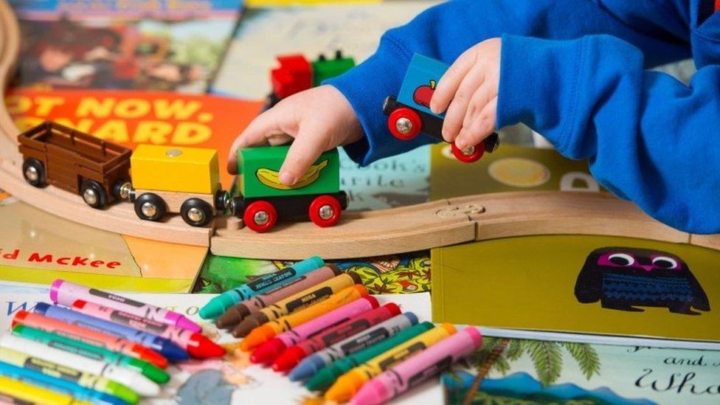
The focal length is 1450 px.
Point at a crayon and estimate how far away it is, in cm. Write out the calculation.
Location: (92, 351)
Opposite edges: (14, 327), (169, 376)
Span in the image = sqrt((169 - 14)**2 + (376 - 327)**2) = 163 px
Physical span ~ 9.1 cm
Depth = focal length * physical span / span in the image = 1450 * 9.1 / 163 = 81.0 cm
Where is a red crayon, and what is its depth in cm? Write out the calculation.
Location: (88, 337)
Opposite edges: (15, 315), (167, 361)
Span in the image = sqrt((167 - 15)**2 + (361 - 315)**2) = 159 px
Physical span ~ 9.0 cm
Depth = focal length * physical span / span in the image = 1450 * 9.0 / 159 = 82.1 cm
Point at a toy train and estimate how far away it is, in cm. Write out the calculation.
Location: (179, 178)
Opposite edges: (24, 158), (345, 201)
Span in the image = sqrt((345 - 24)**2 + (201 - 158)**2) = 324 px
Physical span ~ 21.3 cm
Depth = focal length * physical span / span in the image = 1450 * 21.3 / 324 = 95.3 cm
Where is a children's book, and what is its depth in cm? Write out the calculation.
Location: (138, 116)
Opposite edges: (5, 101), (244, 127)
Span in the image = sqrt((244 - 5)**2 + (127 - 101)**2) = 240 px
Physical span ~ 19.0 cm
Depth = focal length * physical span / span in the image = 1450 * 19.0 / 240 = 114.8 cm
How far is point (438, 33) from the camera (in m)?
1.026
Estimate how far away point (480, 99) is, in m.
0.894
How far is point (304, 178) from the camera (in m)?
0.949
